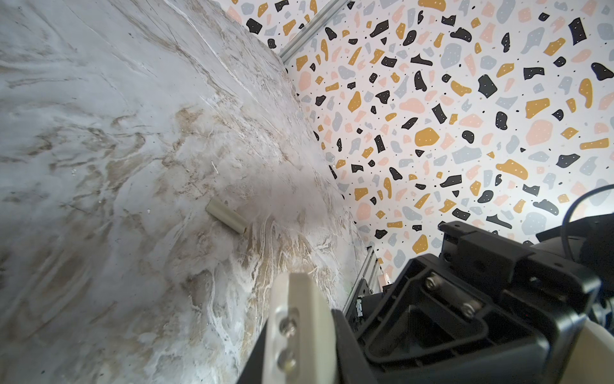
Camera-wise, the spot at (290,138) or the spot at (426,267), which is closer?
[A] the spot at (426,267)
[B] the spot at (290,138)
Answer: [A] the spot at (426,267)
Camera-wise, the spot at (214,234) or the spot at (96,144), which is closer?
[A] the spot at (96,144)
[B] the spot at (214,234)
Answer: [A] the spot at (96,144)
Camera-wise, the spot at (372,37) or the spot at (173,103), which is closer?
[A] the spot at (372,37)
[B] the spot at (173,103)
Answer: [B] the spot at (173,103)
Let me know the depth of the spot at (234,113).
[A] 393 millimetres
[B] 214 millimetres
[C] 117 millimetres
[D] 722 millimetres
Answer: [A] 393 millimetres
So how far is the spot at (372,37) from the spot at (234,113)?
[A] 289 millimetres
[B] 567 millimetres
[C] 795 millimetres
[D] 405 millimetres
Answer: [B] 567 millimetres
Compute the norm of the vector from the spot at (426,267) to the spot at (290,138).
[A] 478 millimetres
[B] 1022 millimetres
[C] 224 millimetres
[D] 2183 millimetres
Answer: [A] 478 millimetres
